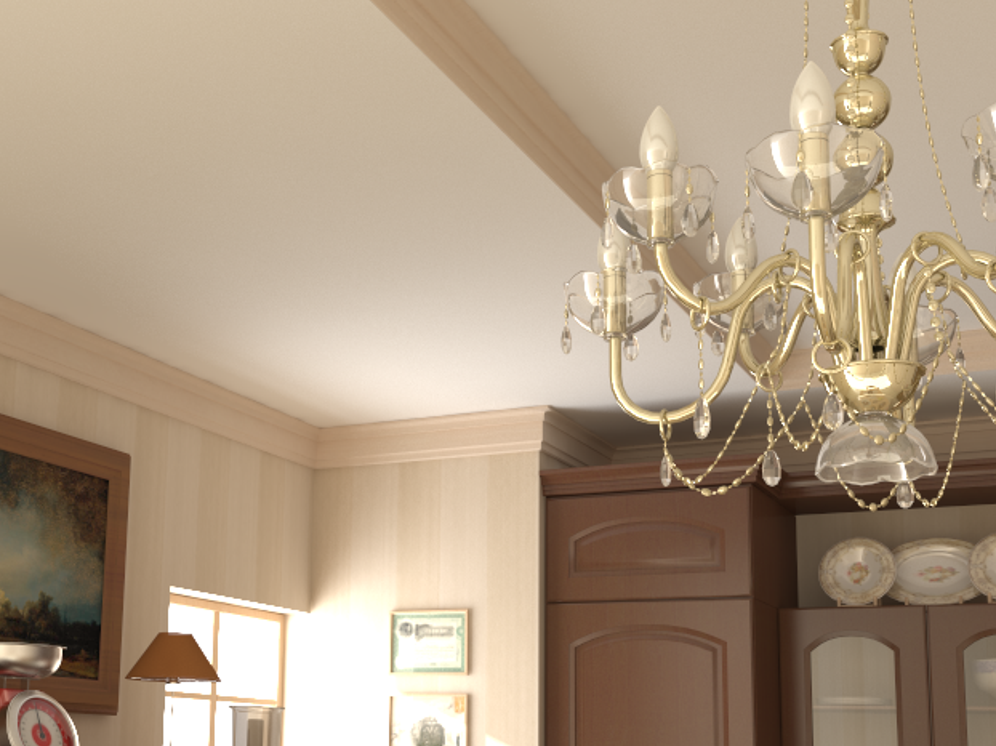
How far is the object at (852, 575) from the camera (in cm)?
417.8
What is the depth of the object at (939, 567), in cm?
412.4
